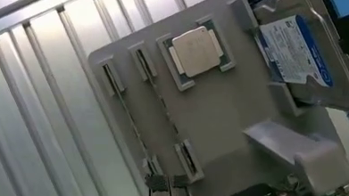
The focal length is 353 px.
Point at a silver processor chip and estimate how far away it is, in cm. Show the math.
Position in the image: (197, 53)
Endpoints: (174, 62), (217, 41)
Apparent span = sqrt((217 - 174)**2 + (62 - 41)**2) = 48 px
Physical span ~ 4.9 cm
Depth = focal length * physical span / apparent span = 353 * 4.9 / 48 = 36.0 cm
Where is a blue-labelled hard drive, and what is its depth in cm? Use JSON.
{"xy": [311, 53], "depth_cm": 26.4}
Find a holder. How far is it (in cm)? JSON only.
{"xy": [133, 105], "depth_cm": 36.5}
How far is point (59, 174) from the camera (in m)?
0.370
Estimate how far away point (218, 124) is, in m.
0.366
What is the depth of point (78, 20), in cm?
37.5
